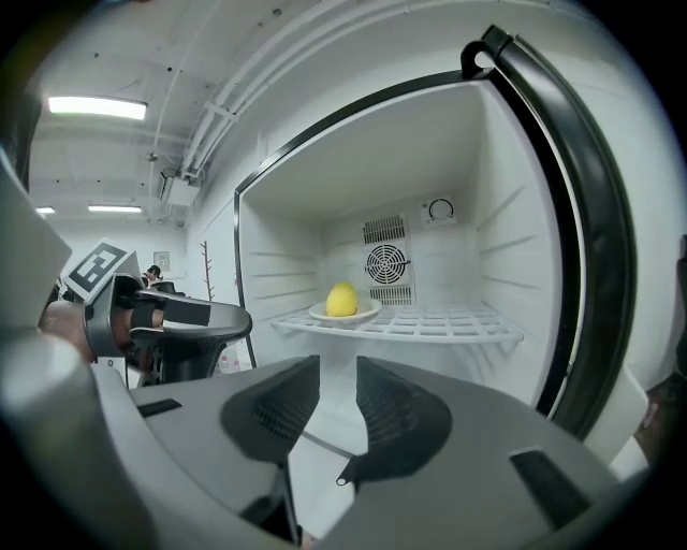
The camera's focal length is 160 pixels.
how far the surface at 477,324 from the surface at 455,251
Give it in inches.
It's about 6.3in.
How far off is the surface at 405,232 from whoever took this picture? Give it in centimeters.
30.5cm.
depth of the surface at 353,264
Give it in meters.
Estimated at 0.370m.
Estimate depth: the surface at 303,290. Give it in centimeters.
It's roughly 36.4cm from the lens.
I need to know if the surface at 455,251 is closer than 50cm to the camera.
yes
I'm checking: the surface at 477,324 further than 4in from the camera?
yes
